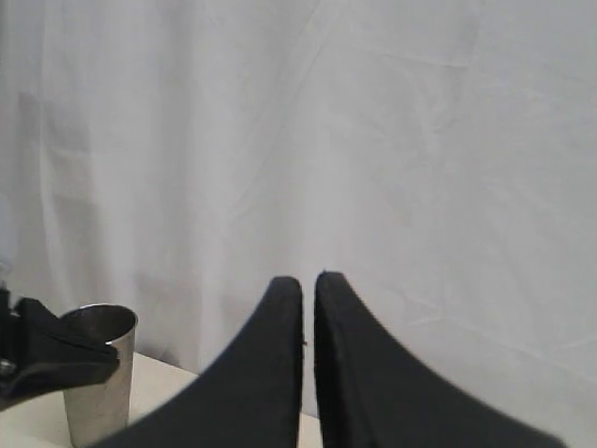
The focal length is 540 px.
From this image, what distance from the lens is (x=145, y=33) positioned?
680 mm

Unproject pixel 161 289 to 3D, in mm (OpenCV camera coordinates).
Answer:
(-201, 96, 800)

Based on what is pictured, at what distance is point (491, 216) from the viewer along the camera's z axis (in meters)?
0.578

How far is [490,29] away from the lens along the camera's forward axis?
52.4cm

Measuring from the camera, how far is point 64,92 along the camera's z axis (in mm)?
764

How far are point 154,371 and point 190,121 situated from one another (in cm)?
38.2

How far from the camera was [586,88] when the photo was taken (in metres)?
0.507

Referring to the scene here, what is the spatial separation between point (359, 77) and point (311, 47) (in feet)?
0.215

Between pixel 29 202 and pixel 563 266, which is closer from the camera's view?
pixel 563 266

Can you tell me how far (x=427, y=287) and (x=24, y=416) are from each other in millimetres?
529

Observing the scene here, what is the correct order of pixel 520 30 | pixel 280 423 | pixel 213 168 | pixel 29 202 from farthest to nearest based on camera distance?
1. pixel 29 202
2. pixel 213 168
3. pixel 520 30
4. pixel 280 423

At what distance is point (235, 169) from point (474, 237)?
0.299m

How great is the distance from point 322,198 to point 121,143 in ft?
1.001

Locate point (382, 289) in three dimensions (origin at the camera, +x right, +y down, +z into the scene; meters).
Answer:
(0.100, 0.078, 0.655)

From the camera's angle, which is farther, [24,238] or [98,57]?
[24,238]

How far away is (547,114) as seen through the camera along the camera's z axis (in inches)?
20.76

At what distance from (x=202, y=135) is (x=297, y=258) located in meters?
0.201

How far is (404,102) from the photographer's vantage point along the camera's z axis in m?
0.578

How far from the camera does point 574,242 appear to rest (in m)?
0.552

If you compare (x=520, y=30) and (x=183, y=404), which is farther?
(x=520, y=30)

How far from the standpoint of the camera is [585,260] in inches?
21.77

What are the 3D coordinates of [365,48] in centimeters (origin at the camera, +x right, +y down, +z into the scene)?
(7.3, -19.0, 57.7)

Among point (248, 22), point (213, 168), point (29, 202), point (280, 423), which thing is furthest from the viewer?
point (29, 202)
